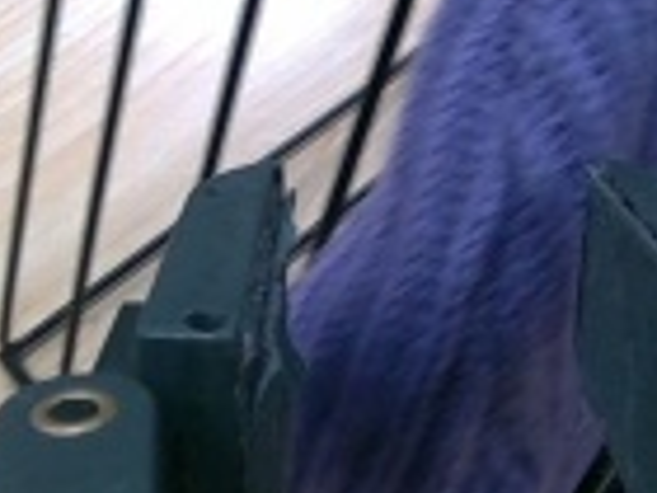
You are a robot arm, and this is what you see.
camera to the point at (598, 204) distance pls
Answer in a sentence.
Its depth is about 98 mm.
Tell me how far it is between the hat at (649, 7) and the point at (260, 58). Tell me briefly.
Just about 249 mm.
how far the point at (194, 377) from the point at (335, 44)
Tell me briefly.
About 295 mm apart.
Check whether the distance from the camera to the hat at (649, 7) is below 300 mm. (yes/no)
yes
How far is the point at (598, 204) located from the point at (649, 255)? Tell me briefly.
approx 14 mm
